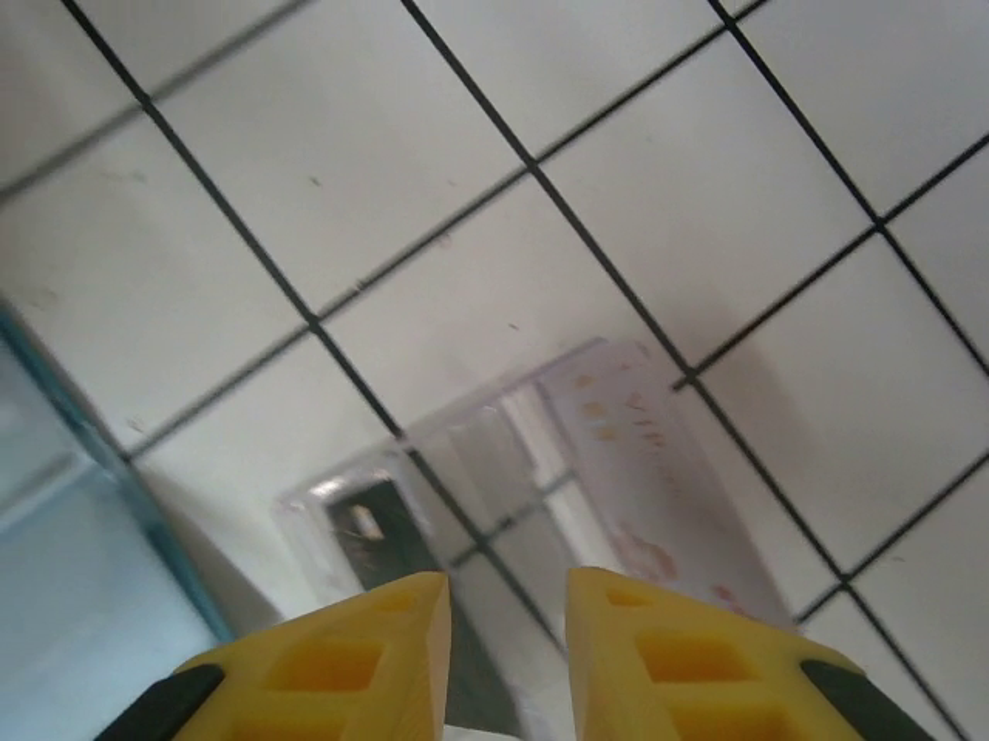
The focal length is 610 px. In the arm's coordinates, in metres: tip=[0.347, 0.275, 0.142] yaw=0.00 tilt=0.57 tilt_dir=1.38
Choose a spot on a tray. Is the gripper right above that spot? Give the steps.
Tray: at (464, 433)
Going straight down, the gripper lands at: (461, 507)
Offset right in the picture ≈ 0.001 m
Offset up in the picture ≈ 0.027 m
Picture right, in the arm's axes = (cos(yaw), sin(yaw)) = (cos(0.00), sin(0.00)) = (1.000, 0.000)
Picture up, in the arm's axes = (-sin(yaw), cos(yaw)) = (0.000, 1.000)
Move = offset right × picture right + offset up × picture up = 0.001 × (1.000, 0.000) + 0.027 × (0.000, 1.000) = (0.001, 0.027) m
New position = tip + move = (0.347, 0.275) + (0.001, 0.027) = (0.348, 0.302) m
Distance to move = √(0.001² + 0.027²) = 0.027 m
Lined up (within 0.02 m)? 0.027 ≥ 0.02, so no
